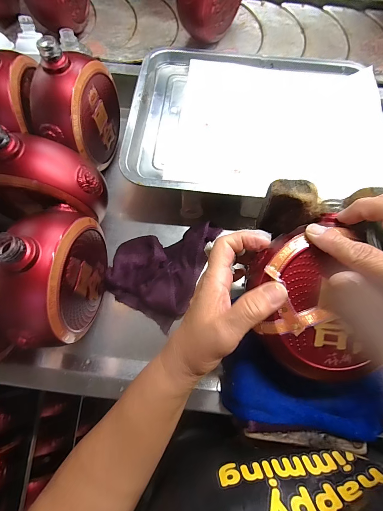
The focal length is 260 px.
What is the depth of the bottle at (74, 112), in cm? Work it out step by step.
Edge pixels: (43, 36), (103, 170)
Actual size ≈ 19.2 cm
Apparent size = √((103 − 43)² + (170 − 36)²) = 147 px
Distance = focal length × actual size ÷ apparent size = 260 × 19.2 ÷ 147 = 34.0 cm
